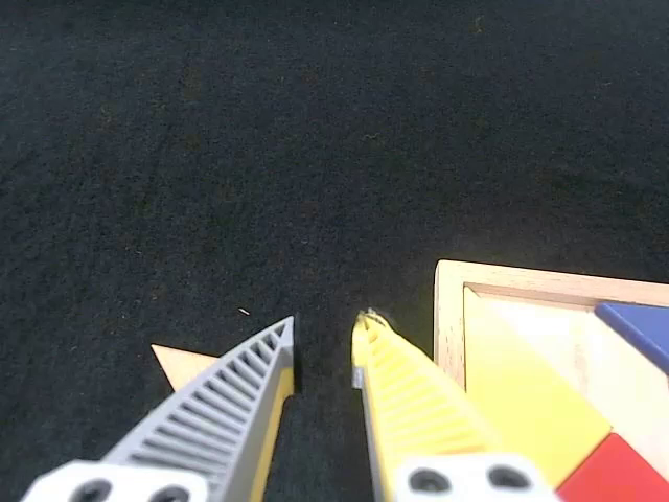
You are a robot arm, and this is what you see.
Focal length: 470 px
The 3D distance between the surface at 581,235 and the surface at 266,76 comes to 17.6 cm.
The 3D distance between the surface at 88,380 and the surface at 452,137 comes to 19.1 cm.
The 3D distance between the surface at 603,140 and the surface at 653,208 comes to 4.1 cm.
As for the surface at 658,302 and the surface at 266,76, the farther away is the surface at 266,76.
